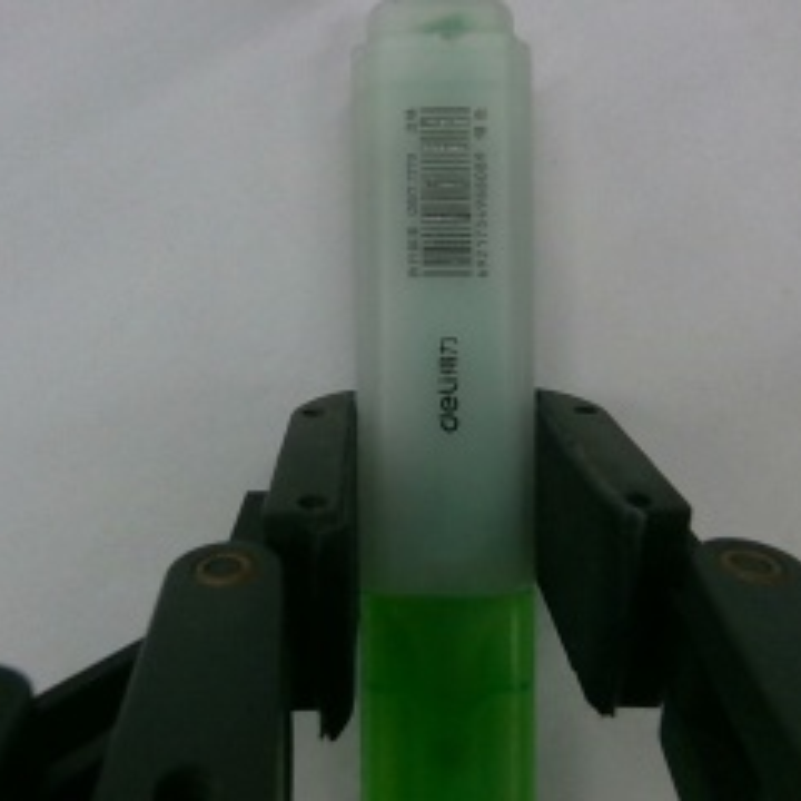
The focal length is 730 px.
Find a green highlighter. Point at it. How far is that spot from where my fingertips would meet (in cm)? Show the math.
Where the fingertips would meet: at (445, 448), depth ≈ 11.4 cm
Green highlighter: at (438, 58), depth ≈ 8.4 cm
Forward = object depth - fingertip depth = 8.4 - 11.4 = -3.0 cm
Right of the fingertips ≈ -0.3 cm
Down from the fingertips ≈ -4.7 cm
Distance = √(forward² + right² + down²) = √((-3.0)² + (-0.3)² + (-4.7)²) = 5.6 cm
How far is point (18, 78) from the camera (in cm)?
11.5
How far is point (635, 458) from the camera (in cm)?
7.7
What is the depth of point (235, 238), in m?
0.114
